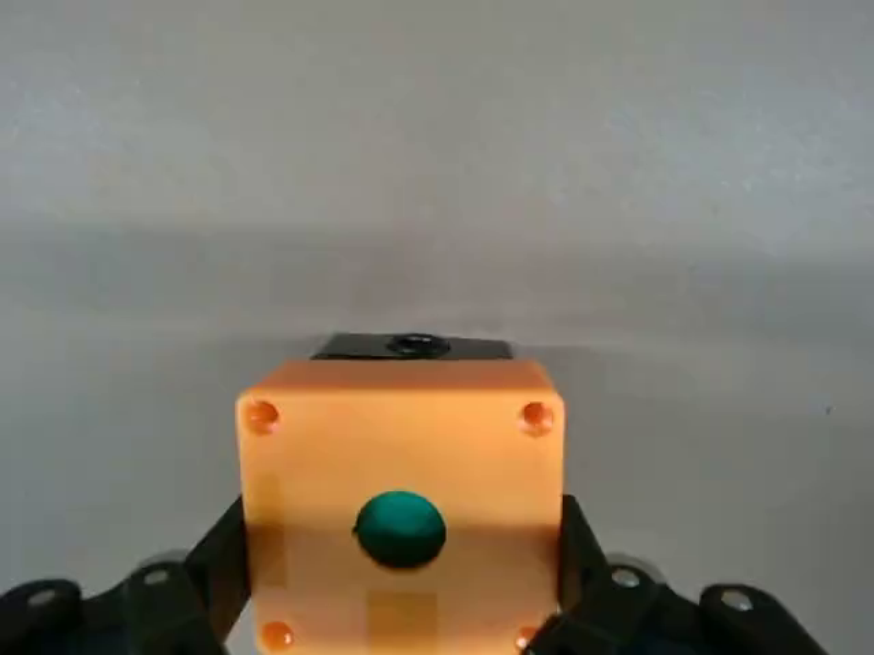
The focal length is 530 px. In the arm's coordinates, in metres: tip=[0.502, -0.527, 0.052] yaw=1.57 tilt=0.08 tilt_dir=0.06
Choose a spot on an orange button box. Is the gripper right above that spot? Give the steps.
Orange button box: pixel (400, 450)
Where the gripper would land: (411, 506)
Error right in the image ≈ 0.000 m
Error up in the image ≈ 0.028 m
Image right, in the arm's axes = (cos(yaw), sin(yaw)) = (cos(1.57), sin(1.57)) = (0.001, 1.000)
Image up, in the arm's axes = (-sin(yaw), cos(yaw)) = (-1.000, 0.001)
Move = error right · image right + error up · image up = 0.000 · (0.001, 1.000) + 0.028 · (-1.000, 0.001) = (-0.028, 0.000) m
Goal = tip + move = (0.502, -0.527) + (-0.028, 0.000) = (0.474, -0.527) m
Length of the move = √((-0.028)² + 0.000²) = 0.028 m
Lined up (within 0.02 m)? 0.028 ≥ 0.02, so no
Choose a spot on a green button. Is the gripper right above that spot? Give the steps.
Green button: pixel (398, 528)
Where the gripper would land: (411, 506)
Error right in the image ≈ -0.001 m
Error up in the image ≈ 0.008 m (measured parallel to the ground, though from here the point appears below the landing spot)
Image right, in the arm's axes = (cos(yaw), sin(yaw)) = (cos(1.57), sin(1.57)) = (0.001, 1.000)
Image up, in the arm's axes = (-sin(yaw), cos(yaw)) = (-1.000, 0.001)
Move = error right · image right + error up · image up = -0.001 · (0.001, 1.000) + 0.008 · (-1.000, 0.001) = (-0.008, -0.001) m
Goal = tip + move = (0.502, -0.527) + (-0.008, -0.001) = (0.494, -0.528) m
Length of the move = √((-0.008)² + (-0.001)²) = 0.008 m
Lined up (within 0.02 m)? 0.008 < 0.02, so yes
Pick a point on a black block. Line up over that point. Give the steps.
Black block: pixel (411, 347)
Where the gripper would land: (411, 506)
Error right in the image ≈ -0.001 m
Error up in the image ≈ 0.039 m
Image right, in the arm's axes = (cos(yaw), sin(yaw)) = (cos(1.57), sin(1.57)) = (0.001, 1.000)
Image up, in the arm's axes = (-sin(yaw), cos(yaw)) = (-1.000, 0.001)
Move = error right · image right + error up · image up = -0.001 · (0.001, 1.000) + 0.039 · (-1.000, 0.001) = (-0.039, -0.001) m
Goal = tip + move = (0.502, -0.527) + (-0.039, -0.001) = (0.463, -0.528) m
Length of the move = √((-0.039)² + (-0.001)²) = 0.039 m
Lined up before moving (within 0.02 m)? 0.039 ≥ 0.02, so no
